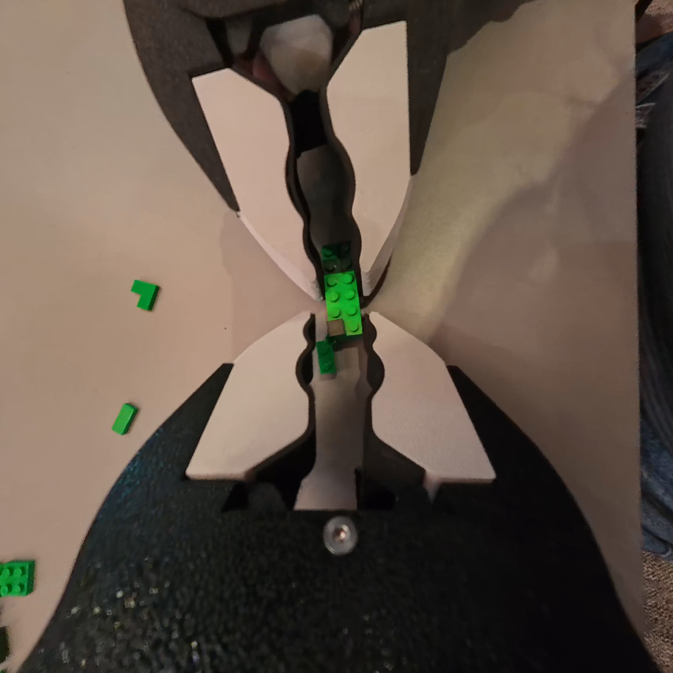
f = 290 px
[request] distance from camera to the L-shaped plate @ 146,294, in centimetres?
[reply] 17.1 centimetres.
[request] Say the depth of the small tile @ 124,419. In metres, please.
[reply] The small tile @ 124,419 sits about 0.161 metres away.
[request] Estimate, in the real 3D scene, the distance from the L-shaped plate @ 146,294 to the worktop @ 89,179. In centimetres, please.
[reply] roughly 10.2 centimetres
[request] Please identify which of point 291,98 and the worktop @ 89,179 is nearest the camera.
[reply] It looks like point 291,98 is nearer.
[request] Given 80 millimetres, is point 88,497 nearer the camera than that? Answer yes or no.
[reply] no
